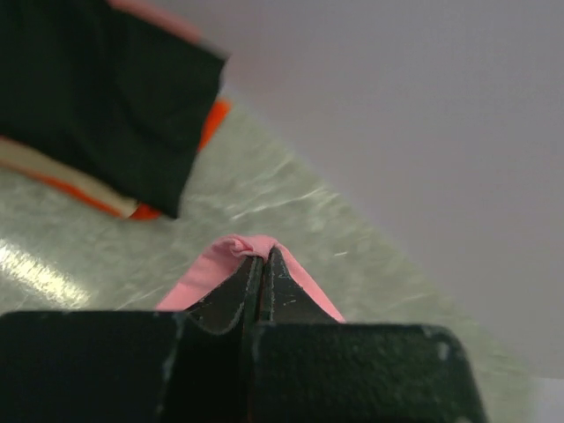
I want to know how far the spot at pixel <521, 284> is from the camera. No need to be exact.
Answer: 57 centimeters, roughly.
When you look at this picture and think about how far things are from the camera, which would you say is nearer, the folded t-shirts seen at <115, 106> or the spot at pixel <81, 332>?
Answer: The spot at pixel <81, 332> is nearer the lens.
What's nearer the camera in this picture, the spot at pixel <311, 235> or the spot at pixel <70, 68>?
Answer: It's the spot at pixel <70, 68>.
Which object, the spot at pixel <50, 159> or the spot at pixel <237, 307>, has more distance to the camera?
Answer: The spot at pixel <50, 159> is farther.
